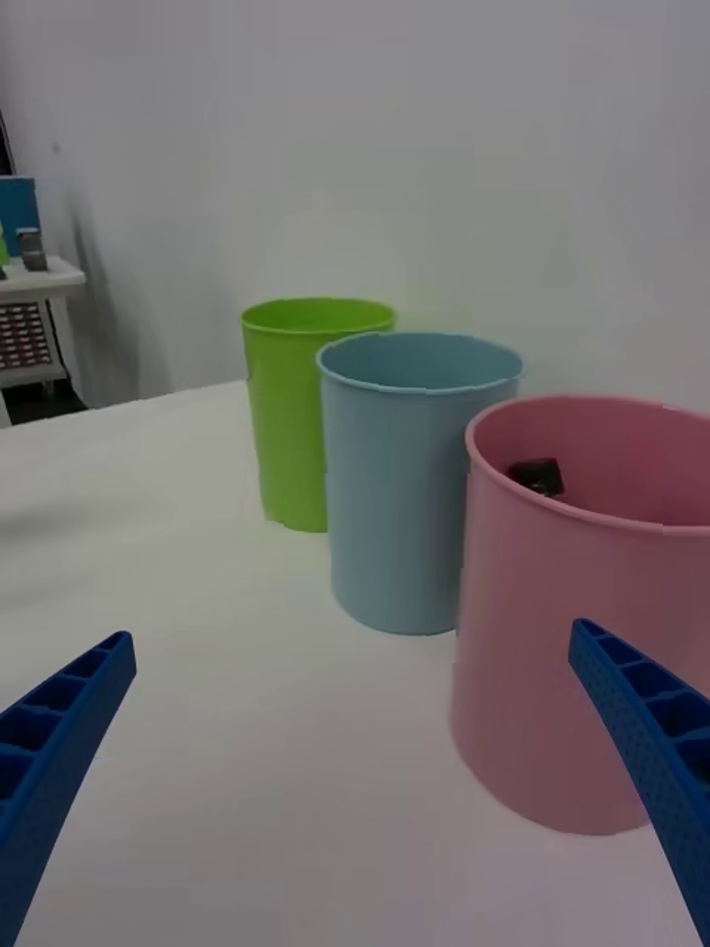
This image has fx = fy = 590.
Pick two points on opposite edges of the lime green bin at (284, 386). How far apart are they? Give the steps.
Real size ≈ 23.8 cm
Edge pixels: (260, 493), (325, 297)
Size in the image = sqrt((325 - 260)^2 + (493 - 297)^2) = 206 px
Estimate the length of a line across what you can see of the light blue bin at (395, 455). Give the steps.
Real size ≈ 26.7 cm
Edge pixels: (420, 333), (420, 634)
Size in the image = 634 - 333 = 301 px
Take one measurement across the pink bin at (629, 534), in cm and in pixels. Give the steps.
Real size ≈ 26.8 cm
Edge pixels: (573, 831), (596, 397)
Size in the image = sqrt((596 - 573)^2 + (831 - 397)^2) = 435 px
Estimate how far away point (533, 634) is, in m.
0.297
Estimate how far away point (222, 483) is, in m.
0.739
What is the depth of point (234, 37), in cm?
83.0
